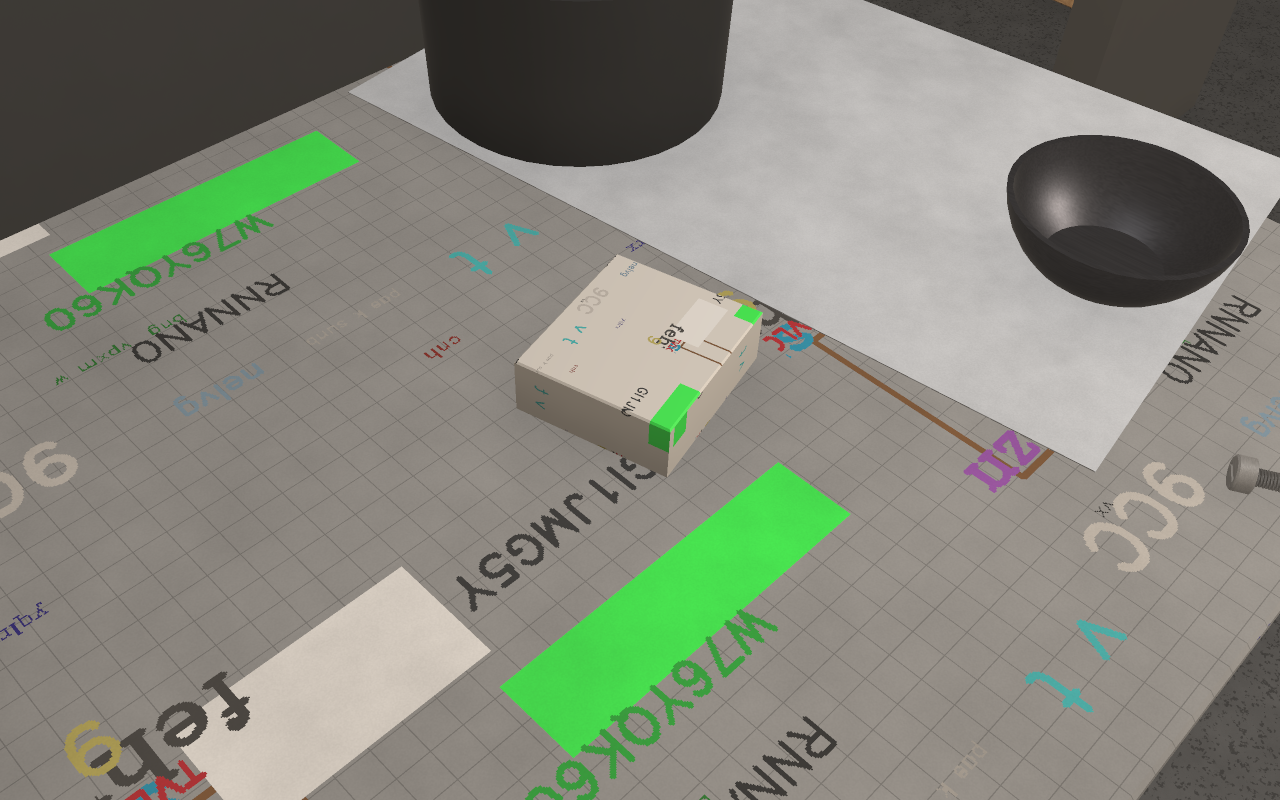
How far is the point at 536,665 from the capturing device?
44.6cm

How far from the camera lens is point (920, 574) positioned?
48.0 cm

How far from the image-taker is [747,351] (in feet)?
1.77

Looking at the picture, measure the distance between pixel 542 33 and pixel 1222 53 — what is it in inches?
86.88

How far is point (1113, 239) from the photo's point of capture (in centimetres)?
62.0

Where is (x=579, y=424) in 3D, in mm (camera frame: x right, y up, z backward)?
(-25, -10, -516)

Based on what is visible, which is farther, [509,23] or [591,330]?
[509,23]

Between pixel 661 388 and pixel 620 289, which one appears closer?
pixel 661 388

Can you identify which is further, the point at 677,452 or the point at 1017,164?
the point at 1017,164

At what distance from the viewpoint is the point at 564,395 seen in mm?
509

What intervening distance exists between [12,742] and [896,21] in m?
0.61

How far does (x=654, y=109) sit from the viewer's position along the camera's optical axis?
641 mm

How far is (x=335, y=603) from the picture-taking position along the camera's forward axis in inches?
18.18

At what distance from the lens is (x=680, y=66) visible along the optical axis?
0.63m

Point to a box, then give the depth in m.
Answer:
(638, 363), 0.514 m

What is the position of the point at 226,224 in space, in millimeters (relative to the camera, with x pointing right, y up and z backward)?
(-202, 86, -612)

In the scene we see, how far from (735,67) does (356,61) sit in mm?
441

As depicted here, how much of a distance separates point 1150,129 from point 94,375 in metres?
0.56
